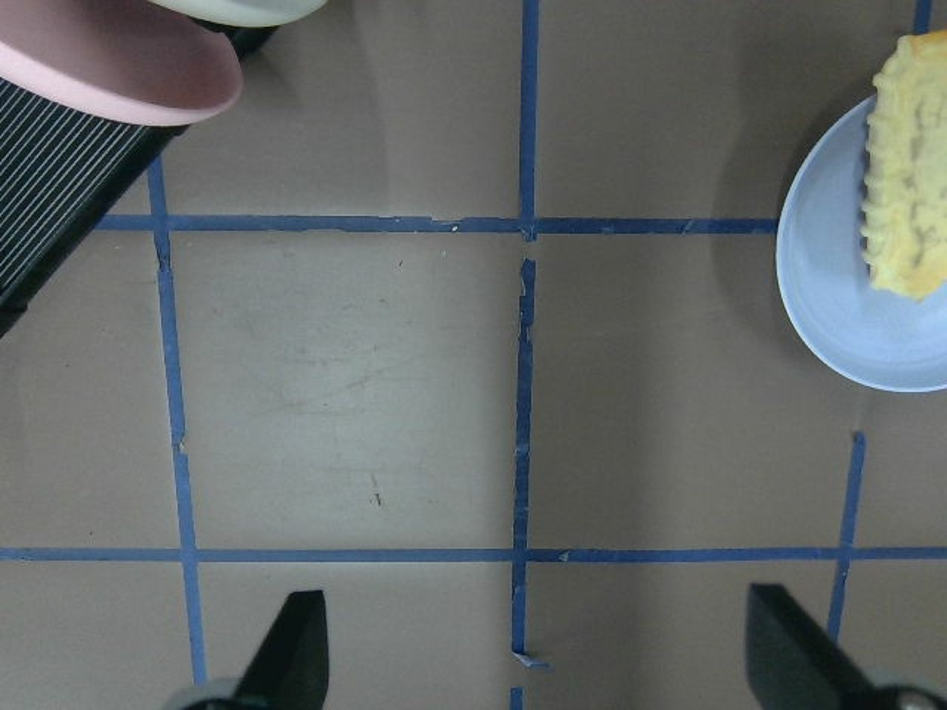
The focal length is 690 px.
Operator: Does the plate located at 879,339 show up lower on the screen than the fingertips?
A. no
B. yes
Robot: A
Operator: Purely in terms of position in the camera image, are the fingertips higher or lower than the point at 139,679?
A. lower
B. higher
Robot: B
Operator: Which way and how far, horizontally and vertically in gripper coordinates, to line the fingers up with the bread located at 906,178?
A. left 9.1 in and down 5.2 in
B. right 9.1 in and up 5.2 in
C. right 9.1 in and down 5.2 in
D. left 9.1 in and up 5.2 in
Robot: B
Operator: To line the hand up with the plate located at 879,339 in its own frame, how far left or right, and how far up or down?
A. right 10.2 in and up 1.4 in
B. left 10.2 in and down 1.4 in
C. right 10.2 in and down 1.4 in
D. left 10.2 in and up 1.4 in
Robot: A
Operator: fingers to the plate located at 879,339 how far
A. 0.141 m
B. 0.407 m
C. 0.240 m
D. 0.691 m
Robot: B
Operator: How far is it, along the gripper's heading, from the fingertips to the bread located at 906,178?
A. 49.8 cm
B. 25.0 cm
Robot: B
